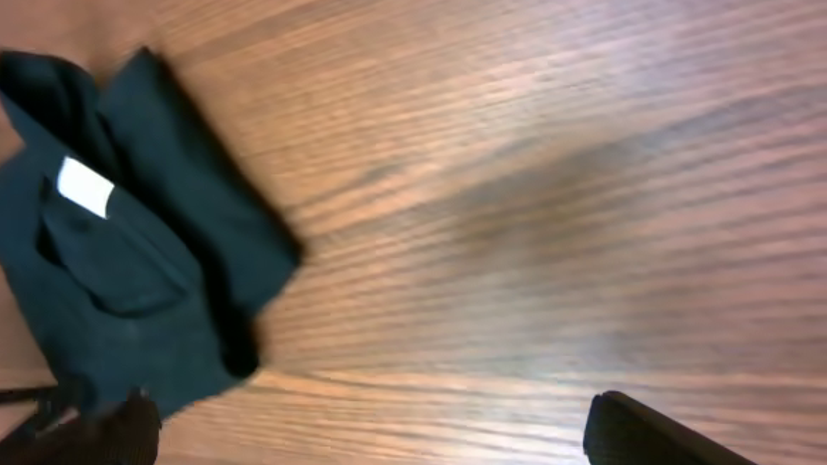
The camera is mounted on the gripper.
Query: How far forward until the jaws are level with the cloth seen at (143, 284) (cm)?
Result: approximately 16.9 cm
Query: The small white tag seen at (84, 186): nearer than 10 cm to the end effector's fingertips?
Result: no
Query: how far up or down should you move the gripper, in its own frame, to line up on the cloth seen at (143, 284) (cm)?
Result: down: 6.4 cm
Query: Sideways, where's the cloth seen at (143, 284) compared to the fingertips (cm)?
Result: left: 13.8 cm
